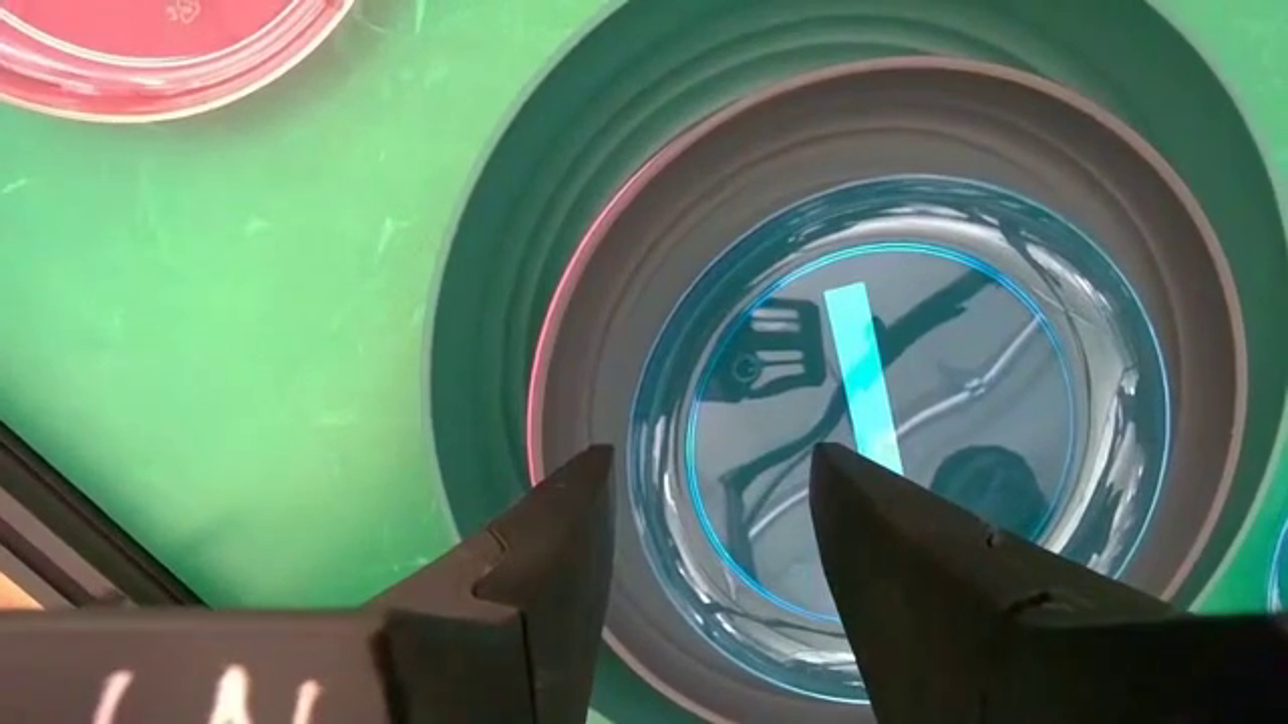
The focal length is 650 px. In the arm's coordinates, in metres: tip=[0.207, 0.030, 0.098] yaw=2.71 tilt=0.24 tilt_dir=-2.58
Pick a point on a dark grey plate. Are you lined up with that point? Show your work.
Dark grey plate: at (602, 403)
Where the gripper would land: (654, 403)
Error right in the image ≈ -0.013 m
Error up in the image ≈ 0.000 m
Image right, in the arm's axes = (cos(yaw), sin(yaw)) = (cos(2.71), sin(2.71)) = (-0.908, 0.418)
Image up, in the arm's axes = (-sin(yaw), cos(yaw)) = (-0.418, -0.908)
Move = error right × image right + error up × image up = -0.013 × (-0.908, 0.418) + 0.000 × (-0.418, -0.908) = (0.012, -0.005) m
New position = tip + move = (0.207, 0.030) + (0.012, -0.005) = (0.219, 0.025) m
Length of the move = √(0.012² + (-0.005)²) = 0.013 m
Lined up (within 0.02 m)? 0.013 < 0.02, so yes
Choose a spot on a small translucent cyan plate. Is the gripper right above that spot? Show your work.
Small translucent cyan plate: at (884, 421)
Where the gripper would land: (654, 403)
Error right in the image ≈ 0.065 m
Error up in the image ≈ -0.007 m
Image right, in the arm's axes = (cos(yaw), sin(yaw)) = (cos(2.71), sin(2.71)) = (-0.908, 0.418)
Image up, in the arm's axes = (-sin(yaw), cos(yaw)) = (-0.418, -0.908)
Move = error right × image right + error up × image up = 0.065 × (-0.908, 0.418) + (-0.007) × (-0.418, -0.908) = (-0.056, 0.034) m
New position = tip + move = (0.207, 0.030) + (-0.056, 0.034) = (0.151, 0.064) m
Length of the move = √((-0.056)² + 0.034²) = 0.066 m
Lined up (within 0.02 m)? 0.066 ≥ 0.02, so no
